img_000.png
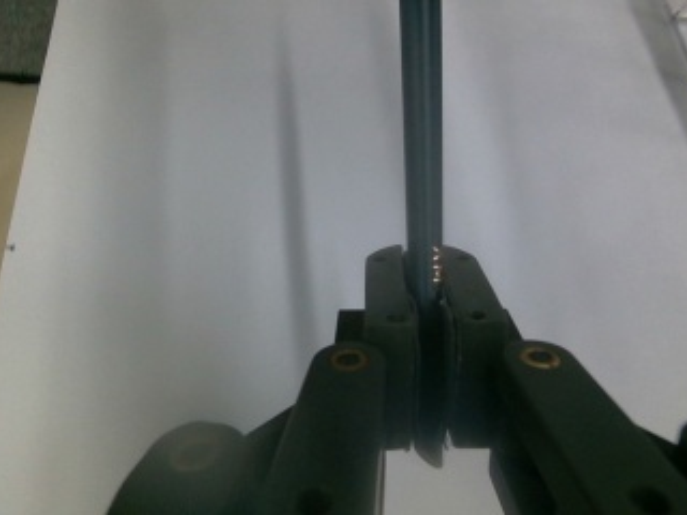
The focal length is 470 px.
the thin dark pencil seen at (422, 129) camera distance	8 cm
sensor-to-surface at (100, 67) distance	21 cm
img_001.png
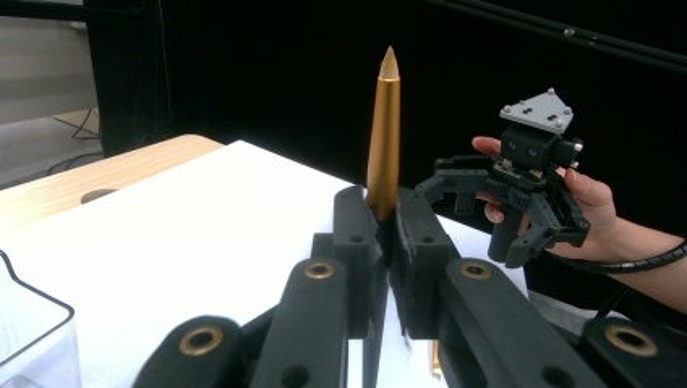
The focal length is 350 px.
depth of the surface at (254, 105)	133 cm
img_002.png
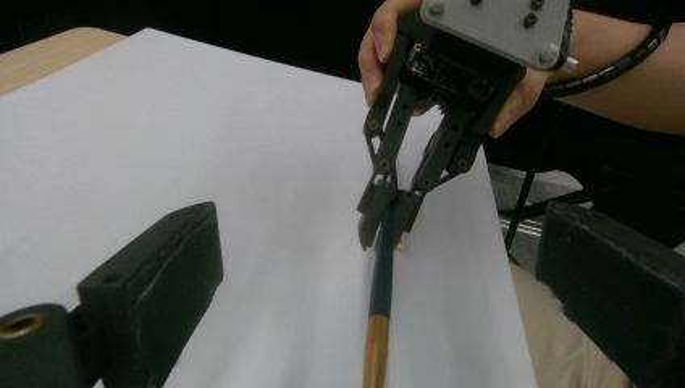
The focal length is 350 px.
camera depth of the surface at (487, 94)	18 cm
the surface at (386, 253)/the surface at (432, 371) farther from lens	The surface at (432, 371)
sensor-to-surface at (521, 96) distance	19 cm
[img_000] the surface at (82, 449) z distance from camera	16 cm
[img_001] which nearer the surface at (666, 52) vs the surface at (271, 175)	The surface at (271, 175)
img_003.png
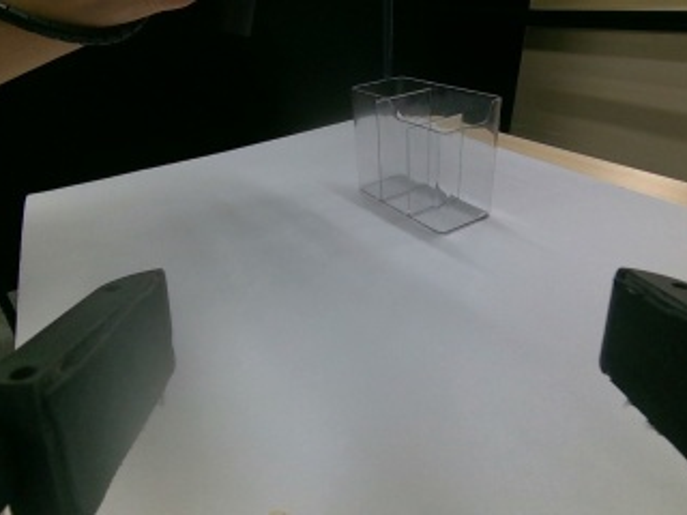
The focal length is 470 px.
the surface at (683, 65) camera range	122 cm
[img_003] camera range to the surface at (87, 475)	6 cm
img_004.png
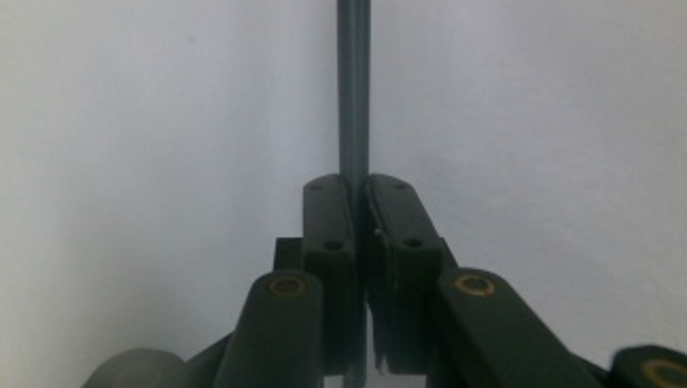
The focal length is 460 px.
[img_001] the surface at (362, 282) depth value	8 cm
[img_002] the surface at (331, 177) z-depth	35 cm
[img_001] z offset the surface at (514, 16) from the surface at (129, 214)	59 cm
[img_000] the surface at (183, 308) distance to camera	17 cm
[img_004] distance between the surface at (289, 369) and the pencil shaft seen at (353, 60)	6 cm
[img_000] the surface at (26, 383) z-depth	16 cm
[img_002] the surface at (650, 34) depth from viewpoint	23 cm
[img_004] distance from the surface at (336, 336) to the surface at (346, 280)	1 cm
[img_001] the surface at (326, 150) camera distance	130 cm
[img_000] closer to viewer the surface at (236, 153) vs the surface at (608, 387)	The surface at (608, 387)
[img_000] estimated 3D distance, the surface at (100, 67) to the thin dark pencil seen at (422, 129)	19 cm
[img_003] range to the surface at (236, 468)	21 cm
